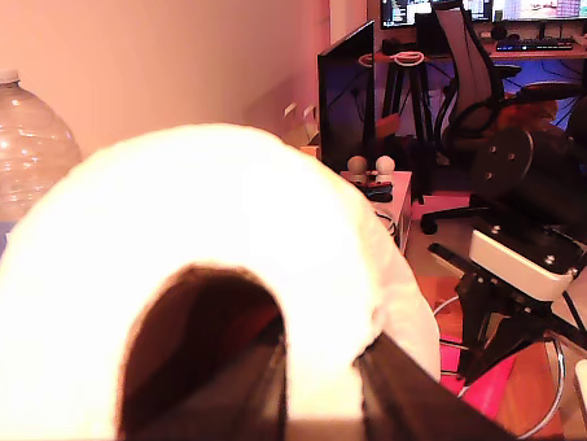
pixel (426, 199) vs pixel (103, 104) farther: pixel (426, 199)
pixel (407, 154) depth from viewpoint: 320 centimetres
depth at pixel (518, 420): 60 centimetres
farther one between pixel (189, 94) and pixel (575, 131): pixel (189, 94)
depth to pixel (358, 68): 237 centimetres
